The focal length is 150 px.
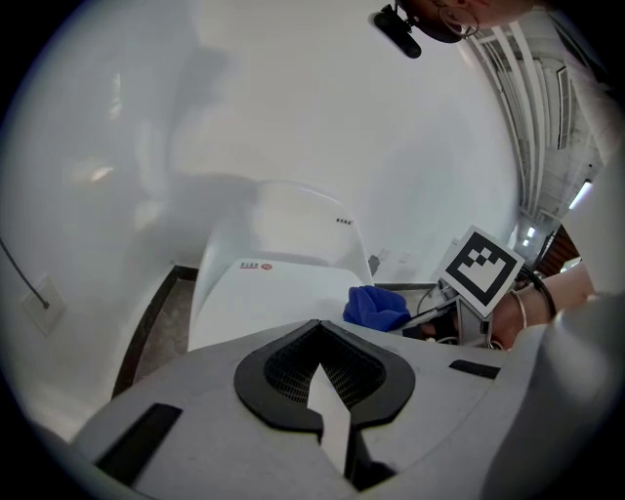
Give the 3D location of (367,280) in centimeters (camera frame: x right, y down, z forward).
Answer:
(14.6, 9.0, 39.8)

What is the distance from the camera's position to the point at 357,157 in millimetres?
613

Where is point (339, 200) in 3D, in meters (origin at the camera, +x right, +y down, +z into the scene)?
(0.116, -0.240, 0.702)

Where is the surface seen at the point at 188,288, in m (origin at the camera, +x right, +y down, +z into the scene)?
(-0.681, 0.213, 0.633)

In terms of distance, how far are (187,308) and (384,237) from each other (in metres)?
1.18

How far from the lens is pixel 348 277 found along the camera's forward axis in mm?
376

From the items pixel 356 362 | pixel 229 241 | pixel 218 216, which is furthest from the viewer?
pixel 218 216

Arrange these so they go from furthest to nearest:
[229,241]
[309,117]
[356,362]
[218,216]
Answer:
[218,216], [309,117], [229,241], [356,362]

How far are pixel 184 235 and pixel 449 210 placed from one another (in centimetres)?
181.0

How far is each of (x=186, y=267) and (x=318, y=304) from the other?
786 mm

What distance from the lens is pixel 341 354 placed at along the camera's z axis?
0.08 m

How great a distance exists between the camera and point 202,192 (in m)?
0.51

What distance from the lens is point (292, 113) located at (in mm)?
457

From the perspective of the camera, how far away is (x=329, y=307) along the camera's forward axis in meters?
0.28

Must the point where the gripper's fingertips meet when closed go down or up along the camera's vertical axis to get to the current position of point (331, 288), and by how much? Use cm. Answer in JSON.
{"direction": "down", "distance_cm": 3.5}

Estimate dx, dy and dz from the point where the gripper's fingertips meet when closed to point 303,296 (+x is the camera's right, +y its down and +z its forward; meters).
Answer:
(-0.032, 0.038, 0.164)

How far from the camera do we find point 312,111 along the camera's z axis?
0.47 m

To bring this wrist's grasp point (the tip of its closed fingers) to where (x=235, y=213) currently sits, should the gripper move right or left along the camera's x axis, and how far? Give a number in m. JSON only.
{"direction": "left", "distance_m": 0.179}

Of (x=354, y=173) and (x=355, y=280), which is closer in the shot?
(x=355, y=280)

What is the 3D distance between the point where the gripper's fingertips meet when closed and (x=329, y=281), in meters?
0.23

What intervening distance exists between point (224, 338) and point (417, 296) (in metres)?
1.70

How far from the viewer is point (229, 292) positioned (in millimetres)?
228

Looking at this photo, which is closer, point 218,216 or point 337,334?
point 337,334

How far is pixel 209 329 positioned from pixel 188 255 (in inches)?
26.46

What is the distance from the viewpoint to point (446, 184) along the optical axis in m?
0.82

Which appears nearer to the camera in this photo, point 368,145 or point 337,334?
point 337,334

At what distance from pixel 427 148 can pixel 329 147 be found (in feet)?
2.10
